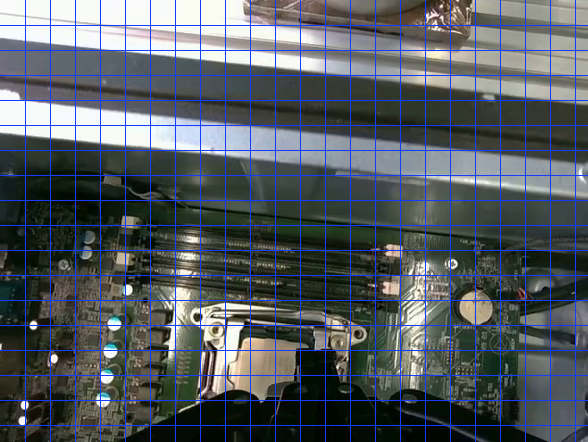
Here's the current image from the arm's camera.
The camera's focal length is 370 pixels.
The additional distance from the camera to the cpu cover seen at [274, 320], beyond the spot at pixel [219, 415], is one hundred ten millimetres.
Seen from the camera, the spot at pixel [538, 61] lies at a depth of two hundred sixty-one millimetres.
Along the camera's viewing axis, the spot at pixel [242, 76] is seventy millimetres out.
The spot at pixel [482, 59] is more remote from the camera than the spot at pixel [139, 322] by forty-nine millimetres.
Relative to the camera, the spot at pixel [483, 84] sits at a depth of two hundred fifty-eight millimetres.
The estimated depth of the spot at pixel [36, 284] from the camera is two hundred twelve millimetres.
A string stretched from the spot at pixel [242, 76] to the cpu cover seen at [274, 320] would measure one hundred sixty-three millimetres.
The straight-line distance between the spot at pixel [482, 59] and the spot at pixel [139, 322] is two hundred ninety millimetres.
